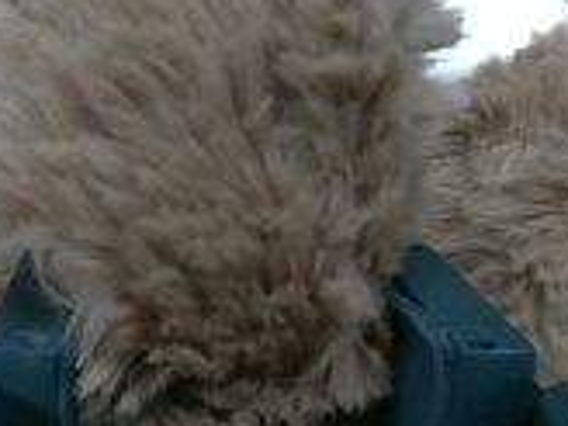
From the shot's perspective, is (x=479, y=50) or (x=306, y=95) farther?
(x=479, y=50)

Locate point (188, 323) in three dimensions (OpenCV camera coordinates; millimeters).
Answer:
(-11, 12, 84)

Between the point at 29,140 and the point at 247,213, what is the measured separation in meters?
0.027

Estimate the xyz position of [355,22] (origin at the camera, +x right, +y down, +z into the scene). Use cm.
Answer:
(0.8, -2.2, 8.8)

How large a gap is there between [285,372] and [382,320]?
1.3cm

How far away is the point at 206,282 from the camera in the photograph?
0.277 ft

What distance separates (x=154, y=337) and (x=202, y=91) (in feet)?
0.092

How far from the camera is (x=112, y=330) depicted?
81mm

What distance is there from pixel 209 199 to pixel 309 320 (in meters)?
0.018

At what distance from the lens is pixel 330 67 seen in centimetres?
8.8

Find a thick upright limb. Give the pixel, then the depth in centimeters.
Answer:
(188,81), 8.5 centimeters

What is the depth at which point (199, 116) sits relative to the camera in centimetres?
8.5

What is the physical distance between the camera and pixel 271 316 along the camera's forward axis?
0.086 metres

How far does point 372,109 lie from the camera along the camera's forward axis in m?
0.091

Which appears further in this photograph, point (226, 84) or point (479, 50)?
point (479, 50)

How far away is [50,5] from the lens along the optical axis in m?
0.084

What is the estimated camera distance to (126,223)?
0.083 meters

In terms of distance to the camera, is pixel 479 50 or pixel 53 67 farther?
pixel 479 50
